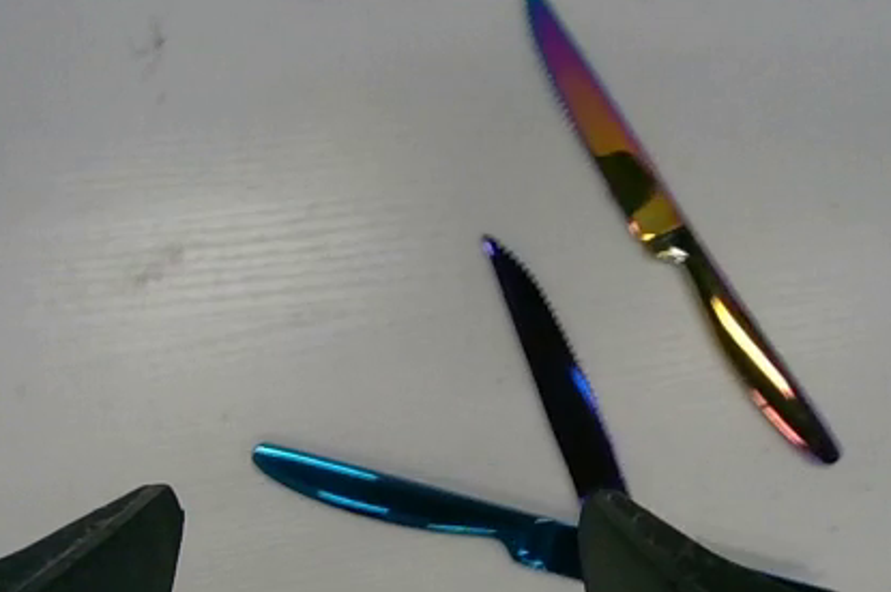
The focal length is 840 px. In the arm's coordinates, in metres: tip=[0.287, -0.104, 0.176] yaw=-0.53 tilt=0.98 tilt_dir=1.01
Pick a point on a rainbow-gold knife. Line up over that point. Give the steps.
Rainbow-gold knife: at (660, 226)
Spot straight below the gripper: (372, 497)
Gap right in the image ≈ 0.106 m
Gap up in the image ≈ 0.102 m
Image right, in the arm's axes = (cos(yaw), sin(yaw)) = (cos(-0.53), sin(-0.53)) = (0.863, -0.506)
Image up, in the arm's axes = (-sin(yaw), cos(yaw)) = (0.506, 0.863)
Move = gap right × image right + gap up × image up = 0.106 × (0.863, -0.506) + 0.102 × (0.506, 0.863) = (0.143, 0.034) m
New position = tip + move = (0.287, -0.104) + (0.143, 0.034) = (0.430, -0.070) m
Length of the move = √(0.143² + 0.034²) = 0.147 m
Already lined up (within 0.02 m)? 0.147 ≥ 0.02, so no
